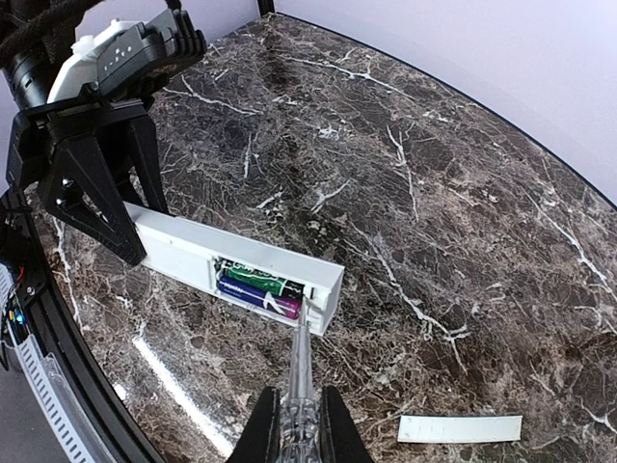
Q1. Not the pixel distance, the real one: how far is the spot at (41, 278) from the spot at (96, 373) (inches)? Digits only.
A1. 7.4

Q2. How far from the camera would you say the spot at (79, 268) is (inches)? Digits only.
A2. 16.3

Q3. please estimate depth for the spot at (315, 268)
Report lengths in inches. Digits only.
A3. 5.8

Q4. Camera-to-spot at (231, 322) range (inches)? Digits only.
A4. 14.4

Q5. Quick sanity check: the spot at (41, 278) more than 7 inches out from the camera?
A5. Yes

